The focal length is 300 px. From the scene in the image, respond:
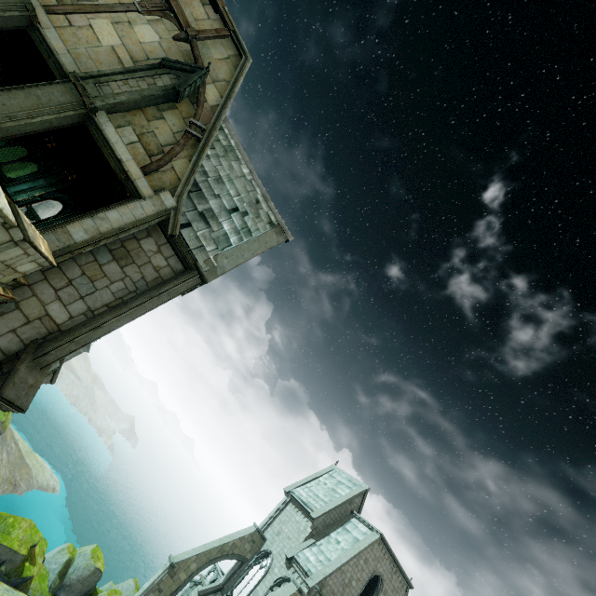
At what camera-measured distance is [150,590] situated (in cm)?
2153

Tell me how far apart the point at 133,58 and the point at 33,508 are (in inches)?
2142

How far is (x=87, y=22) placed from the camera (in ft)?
29.0

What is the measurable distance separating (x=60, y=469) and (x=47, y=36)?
317 feet

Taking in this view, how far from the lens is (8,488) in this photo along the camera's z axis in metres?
35.4

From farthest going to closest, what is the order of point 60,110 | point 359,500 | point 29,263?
1. point 359,500
2. point 60,110
3. point 29,263

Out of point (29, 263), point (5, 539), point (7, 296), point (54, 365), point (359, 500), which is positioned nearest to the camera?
point (29, 263)

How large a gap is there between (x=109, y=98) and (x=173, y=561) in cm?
2944

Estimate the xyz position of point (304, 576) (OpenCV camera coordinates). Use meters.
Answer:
(0.51, 20.23, 21.61)

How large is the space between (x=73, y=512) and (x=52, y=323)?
85975mm

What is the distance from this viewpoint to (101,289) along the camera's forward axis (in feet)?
28.4

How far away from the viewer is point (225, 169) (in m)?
12.3

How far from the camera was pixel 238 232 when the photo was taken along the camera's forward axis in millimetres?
11883

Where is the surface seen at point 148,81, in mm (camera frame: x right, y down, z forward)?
(-4608, -6675, 9188)

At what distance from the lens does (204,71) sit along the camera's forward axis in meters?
9.88

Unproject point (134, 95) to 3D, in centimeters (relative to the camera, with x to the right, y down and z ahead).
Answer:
(-486, -602, 886)

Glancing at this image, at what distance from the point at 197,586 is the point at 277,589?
10783 mm

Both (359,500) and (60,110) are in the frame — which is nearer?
(60,110)

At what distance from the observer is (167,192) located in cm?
928

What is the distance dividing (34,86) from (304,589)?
2986 cm

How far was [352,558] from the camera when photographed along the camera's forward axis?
22453mm

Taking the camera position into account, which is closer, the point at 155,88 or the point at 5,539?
the point at 155,88

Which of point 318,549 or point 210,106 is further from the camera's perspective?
point 318,549
